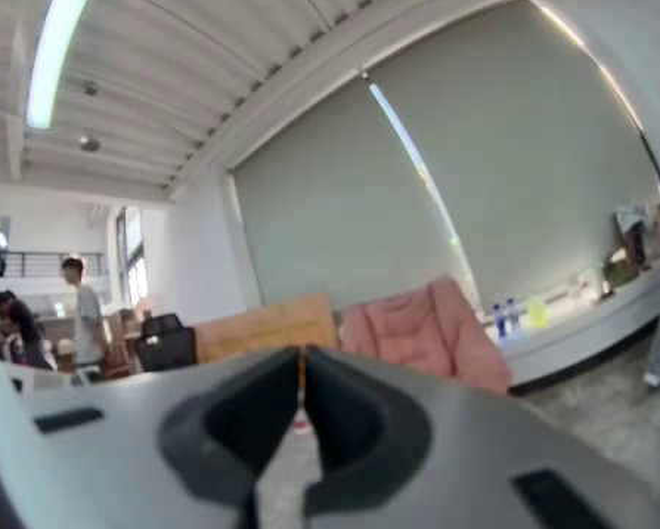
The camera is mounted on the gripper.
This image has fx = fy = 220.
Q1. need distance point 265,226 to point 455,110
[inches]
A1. 69.2 in

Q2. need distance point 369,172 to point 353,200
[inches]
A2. 9.1 in

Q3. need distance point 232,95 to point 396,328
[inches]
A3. 88.8 in

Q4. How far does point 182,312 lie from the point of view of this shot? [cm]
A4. 236.1 cm

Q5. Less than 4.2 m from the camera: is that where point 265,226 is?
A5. yep

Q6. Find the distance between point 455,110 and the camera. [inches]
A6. 46.7 in

